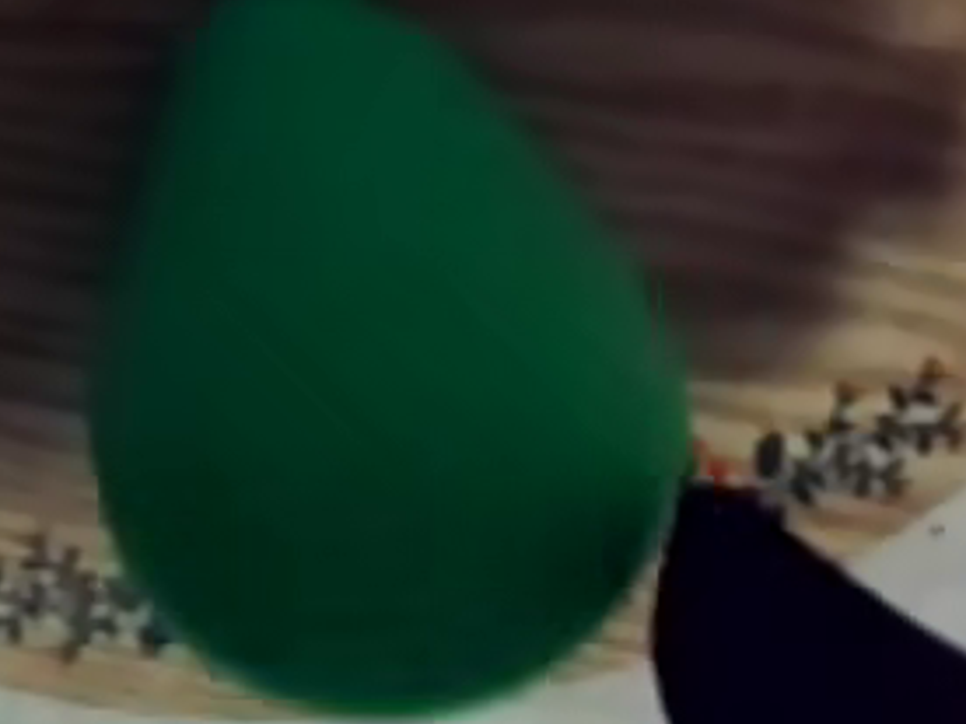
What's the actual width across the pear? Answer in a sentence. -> The pear has a width of 59 millimetres.
